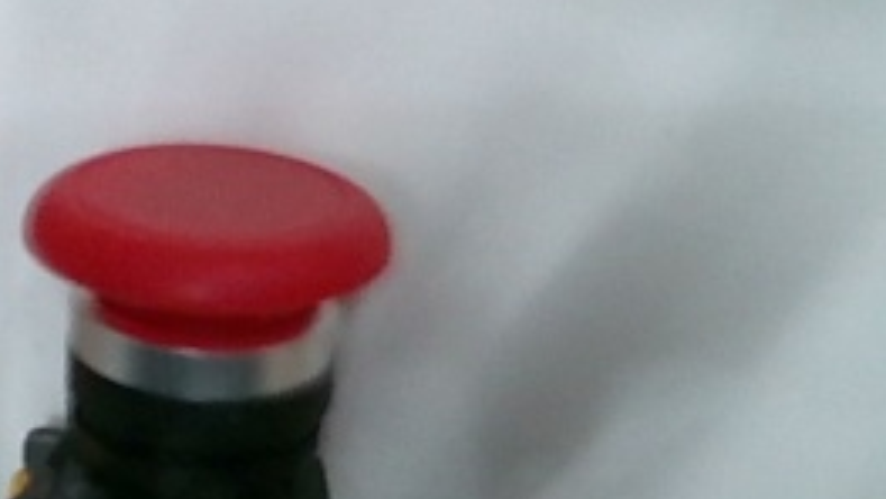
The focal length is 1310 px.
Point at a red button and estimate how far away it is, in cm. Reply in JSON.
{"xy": [210, 247], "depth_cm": 13.2}
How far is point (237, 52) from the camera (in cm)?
15.0
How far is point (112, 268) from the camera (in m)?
0.134
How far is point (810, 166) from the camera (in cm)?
14.7
